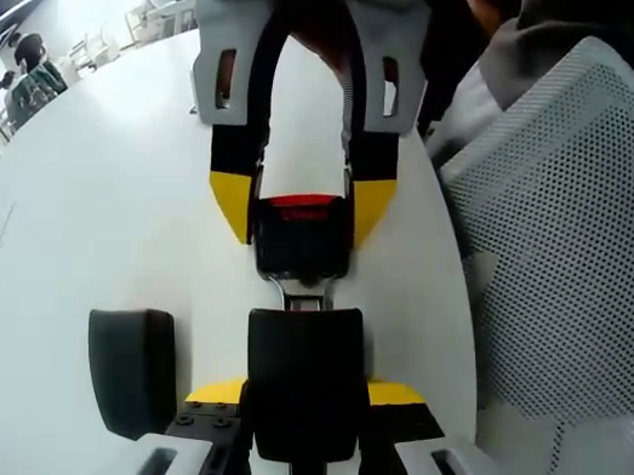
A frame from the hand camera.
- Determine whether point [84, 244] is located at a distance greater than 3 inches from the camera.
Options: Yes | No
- Yes
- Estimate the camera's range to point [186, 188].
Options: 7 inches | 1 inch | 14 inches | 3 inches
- 7 inches
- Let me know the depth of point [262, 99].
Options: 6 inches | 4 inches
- 4 inches
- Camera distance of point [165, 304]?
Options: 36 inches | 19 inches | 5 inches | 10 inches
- 5 inches
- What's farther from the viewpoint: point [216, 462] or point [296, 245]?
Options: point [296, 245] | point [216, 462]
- point [296, 245]
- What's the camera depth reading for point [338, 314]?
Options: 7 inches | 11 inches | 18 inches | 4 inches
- 4 inches
